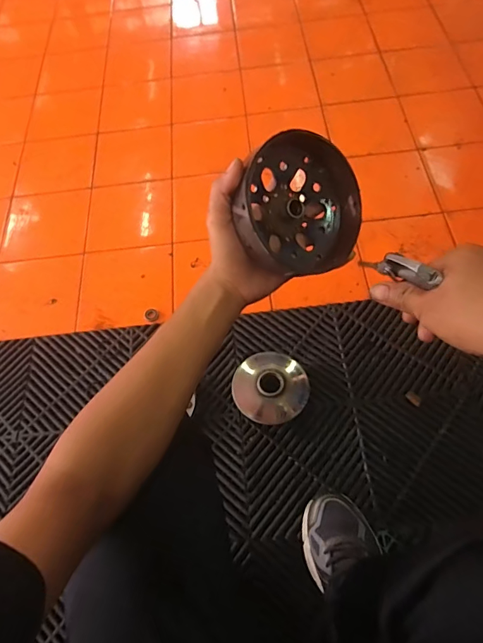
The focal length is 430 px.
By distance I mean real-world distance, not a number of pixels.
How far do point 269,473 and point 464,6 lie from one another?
4.502 feet

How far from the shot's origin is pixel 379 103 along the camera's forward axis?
1.085 metres

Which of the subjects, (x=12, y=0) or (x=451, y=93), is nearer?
(x=451, y=93)

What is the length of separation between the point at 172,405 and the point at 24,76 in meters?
1.259

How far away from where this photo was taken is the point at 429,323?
28.9cm

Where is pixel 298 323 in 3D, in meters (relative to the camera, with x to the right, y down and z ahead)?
(0.110, 0.004, 0.835)

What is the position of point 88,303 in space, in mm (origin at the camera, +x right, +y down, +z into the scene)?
(-318, -38, 891)

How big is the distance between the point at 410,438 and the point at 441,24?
3.739ft

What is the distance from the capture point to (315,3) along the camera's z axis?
126.9cm

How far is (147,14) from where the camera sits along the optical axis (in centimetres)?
131.0

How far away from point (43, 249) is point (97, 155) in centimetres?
29.4

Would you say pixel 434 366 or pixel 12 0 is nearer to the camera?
pixel 434 366

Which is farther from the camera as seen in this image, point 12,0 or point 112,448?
point 12,0

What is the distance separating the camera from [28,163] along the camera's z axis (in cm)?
107.5

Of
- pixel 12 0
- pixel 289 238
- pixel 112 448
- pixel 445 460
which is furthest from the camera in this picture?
pixel 12 0

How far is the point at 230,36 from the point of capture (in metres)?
1.224

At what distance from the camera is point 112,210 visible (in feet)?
3.239

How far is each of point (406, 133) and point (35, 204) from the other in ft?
2.954

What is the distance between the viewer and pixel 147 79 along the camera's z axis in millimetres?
1188

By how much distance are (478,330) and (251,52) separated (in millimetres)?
1206

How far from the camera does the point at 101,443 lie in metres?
0.354

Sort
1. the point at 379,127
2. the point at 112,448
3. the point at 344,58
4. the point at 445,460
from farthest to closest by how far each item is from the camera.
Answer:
1. the point at 344,58
2. the point at 379,127
3. the point at 445,460
4. the point at 112,448

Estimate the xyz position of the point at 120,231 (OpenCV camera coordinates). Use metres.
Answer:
(-0.273, -0.203, 0.965)
